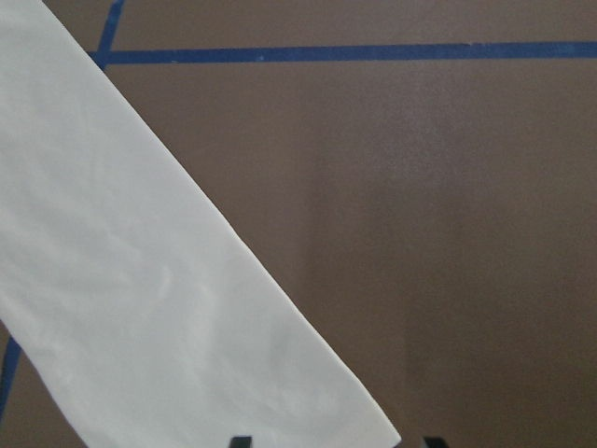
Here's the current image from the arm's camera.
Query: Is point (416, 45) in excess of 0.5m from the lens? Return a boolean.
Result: False
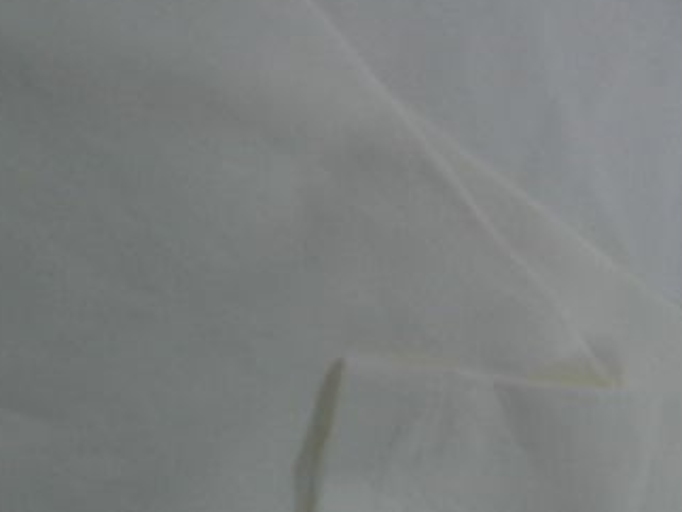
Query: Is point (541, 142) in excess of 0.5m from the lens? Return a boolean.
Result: False
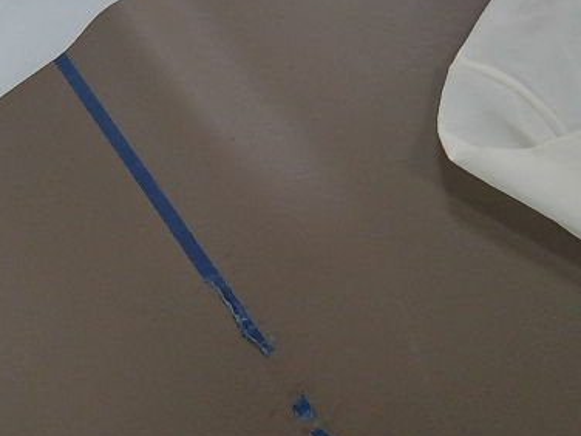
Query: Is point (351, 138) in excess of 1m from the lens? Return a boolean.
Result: False
